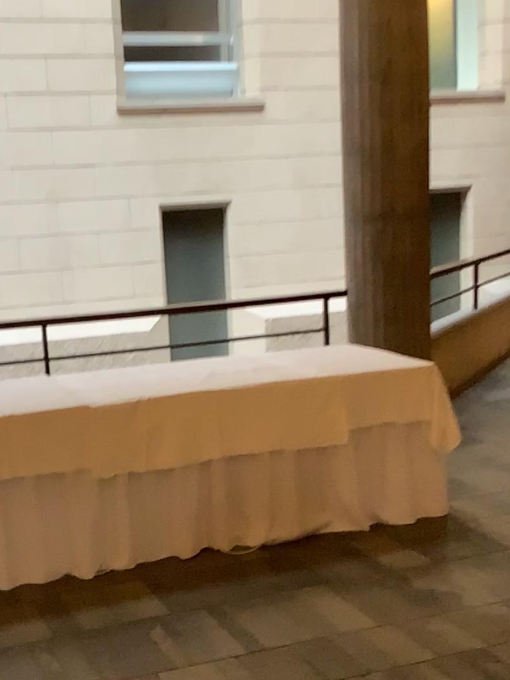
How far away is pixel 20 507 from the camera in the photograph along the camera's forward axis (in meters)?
4.21

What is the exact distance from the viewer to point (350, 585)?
413cm

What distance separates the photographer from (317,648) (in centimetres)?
354

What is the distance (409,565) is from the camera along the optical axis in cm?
432

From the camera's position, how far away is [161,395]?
14.5ft

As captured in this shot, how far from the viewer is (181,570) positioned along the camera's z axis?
434cm

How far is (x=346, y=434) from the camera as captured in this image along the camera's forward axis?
15.6 feet

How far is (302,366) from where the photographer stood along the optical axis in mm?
4848

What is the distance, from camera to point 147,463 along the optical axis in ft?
14.4
